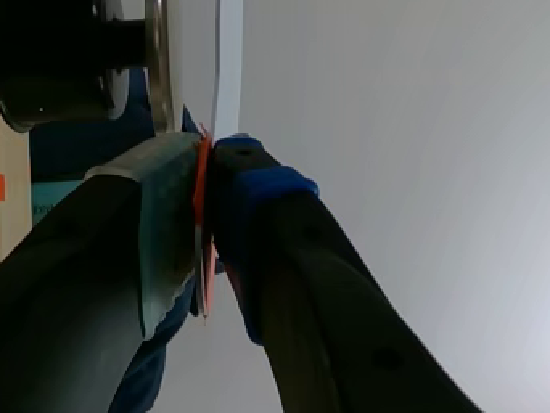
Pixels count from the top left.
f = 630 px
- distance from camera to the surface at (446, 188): 1282 millimeters
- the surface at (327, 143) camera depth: 1182 millimeters
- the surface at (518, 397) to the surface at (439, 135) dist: 1014 millimeters
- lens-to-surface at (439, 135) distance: 1190 millimeters
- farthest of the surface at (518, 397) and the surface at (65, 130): the surface at (518, 397)
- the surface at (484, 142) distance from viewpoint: 1207 millimeters
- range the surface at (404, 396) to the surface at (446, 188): 1263 millimeters
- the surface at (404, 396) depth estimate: 65 millimeters
